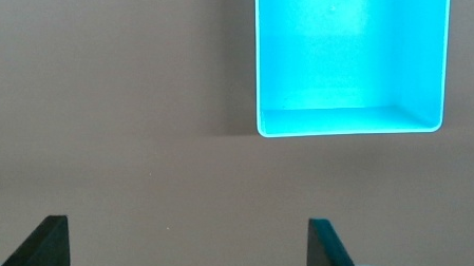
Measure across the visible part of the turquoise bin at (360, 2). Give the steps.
Physical span ≈ 25.2 cm
Edges: (256, 4), (449, 1)
Apparent span = √((449 - 256)² + (4 - 1)²) = 193 px
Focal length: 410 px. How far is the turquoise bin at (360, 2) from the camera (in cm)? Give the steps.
Depth = focal length × physical span / apparent span = 410 × 25.2 / 193 = 53.5 cm
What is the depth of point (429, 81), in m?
0.545
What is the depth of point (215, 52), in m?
0.613
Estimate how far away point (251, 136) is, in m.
0.635
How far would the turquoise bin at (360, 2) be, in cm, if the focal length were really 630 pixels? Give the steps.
Depth = focal length × physical span / apparent span = 630 × 25.2 / 193 = 82.3 cm
